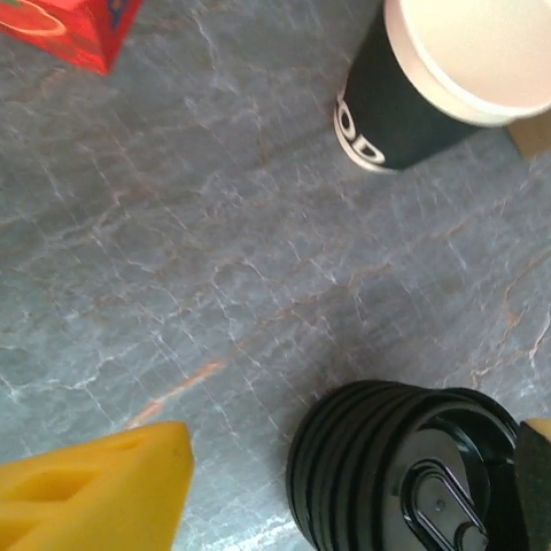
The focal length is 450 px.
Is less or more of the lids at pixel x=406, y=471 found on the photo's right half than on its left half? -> More
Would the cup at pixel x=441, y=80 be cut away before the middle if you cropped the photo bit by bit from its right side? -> Yes
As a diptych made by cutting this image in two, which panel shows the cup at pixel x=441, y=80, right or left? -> Right
